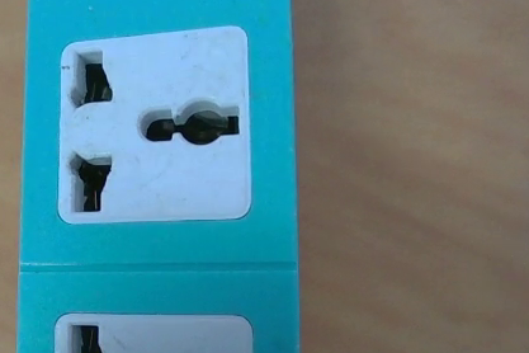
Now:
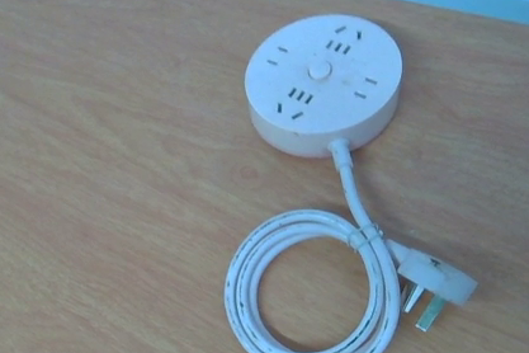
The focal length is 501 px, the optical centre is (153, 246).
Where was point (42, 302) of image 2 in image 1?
out of view
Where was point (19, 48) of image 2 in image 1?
out of view
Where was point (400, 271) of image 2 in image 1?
out of view
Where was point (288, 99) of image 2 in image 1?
out of view
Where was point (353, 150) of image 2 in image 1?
out of view
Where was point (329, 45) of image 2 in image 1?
out of view
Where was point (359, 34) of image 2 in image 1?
out of view
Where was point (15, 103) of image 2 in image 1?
out of view
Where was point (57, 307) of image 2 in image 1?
out of view
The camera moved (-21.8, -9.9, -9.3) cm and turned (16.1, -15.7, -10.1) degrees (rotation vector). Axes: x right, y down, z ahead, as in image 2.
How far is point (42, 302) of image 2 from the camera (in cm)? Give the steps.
Match in image 1: out of view, so can't triangulate
Depth ≈ 35.7 cm
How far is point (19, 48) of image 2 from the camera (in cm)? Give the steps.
Match in image 1: out of view, so can't triangulate
Depth ≈ 48.1 cm
